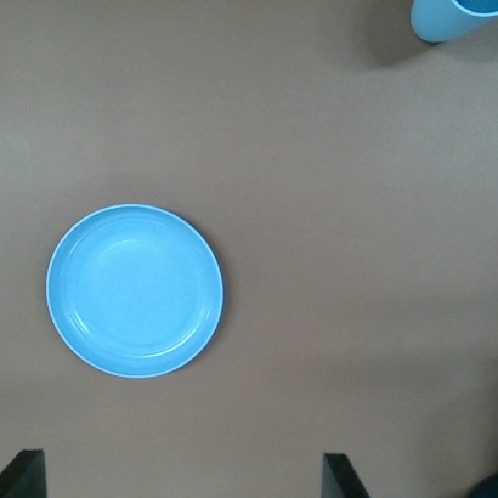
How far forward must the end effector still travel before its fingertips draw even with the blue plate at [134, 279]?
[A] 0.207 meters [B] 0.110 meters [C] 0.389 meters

C

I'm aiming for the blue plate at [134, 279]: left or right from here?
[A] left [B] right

A

